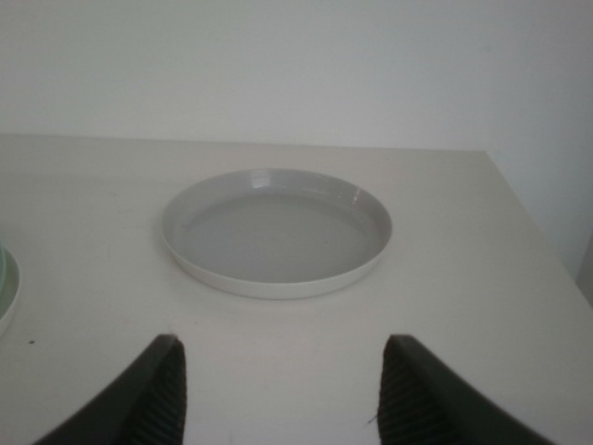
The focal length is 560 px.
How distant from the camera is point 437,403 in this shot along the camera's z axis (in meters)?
0.089

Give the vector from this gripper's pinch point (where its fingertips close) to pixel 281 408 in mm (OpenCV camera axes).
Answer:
(-6, 68, 184)

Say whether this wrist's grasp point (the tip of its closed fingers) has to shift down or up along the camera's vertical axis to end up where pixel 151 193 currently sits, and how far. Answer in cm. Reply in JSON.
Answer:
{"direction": "up", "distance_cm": 6.1}

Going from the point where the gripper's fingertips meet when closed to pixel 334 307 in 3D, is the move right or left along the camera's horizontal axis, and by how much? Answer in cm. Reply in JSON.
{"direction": "right", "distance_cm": 2.8}

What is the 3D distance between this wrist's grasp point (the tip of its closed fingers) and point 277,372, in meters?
0.216

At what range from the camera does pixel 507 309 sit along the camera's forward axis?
392 mm

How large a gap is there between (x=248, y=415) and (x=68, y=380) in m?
0.108

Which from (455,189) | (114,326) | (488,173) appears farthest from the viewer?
(488,173)

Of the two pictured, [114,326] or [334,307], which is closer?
[114,326]

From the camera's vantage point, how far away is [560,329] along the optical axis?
37.6cm

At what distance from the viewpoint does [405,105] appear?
619 millimetres

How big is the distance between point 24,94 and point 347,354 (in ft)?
1.643

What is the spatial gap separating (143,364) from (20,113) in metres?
0.637

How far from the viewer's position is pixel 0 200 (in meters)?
0.502

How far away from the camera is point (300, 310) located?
38.0 centimetres

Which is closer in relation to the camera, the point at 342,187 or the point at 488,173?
the point at 342,187

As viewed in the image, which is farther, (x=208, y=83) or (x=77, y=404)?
(x=208, y=83)

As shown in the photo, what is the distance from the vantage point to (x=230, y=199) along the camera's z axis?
517mm

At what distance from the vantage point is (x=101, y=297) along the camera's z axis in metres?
0.383

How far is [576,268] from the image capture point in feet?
2.345

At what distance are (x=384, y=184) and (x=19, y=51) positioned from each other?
1.394 feet

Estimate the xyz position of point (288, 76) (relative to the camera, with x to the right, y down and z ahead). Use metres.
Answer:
(-0.009, -0.158, 0.607)

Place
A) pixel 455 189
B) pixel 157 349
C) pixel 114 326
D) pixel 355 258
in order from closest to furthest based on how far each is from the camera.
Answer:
pixel 157 349, pixel 114 326, pixel 355 258, pixel 455 189

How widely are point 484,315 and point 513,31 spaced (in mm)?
330

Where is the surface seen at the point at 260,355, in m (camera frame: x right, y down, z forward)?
(-0.022, 0.081, 0.339)

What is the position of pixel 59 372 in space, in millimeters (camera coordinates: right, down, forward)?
(-138, 88, 317)

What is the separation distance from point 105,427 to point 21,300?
34.3 centimetres
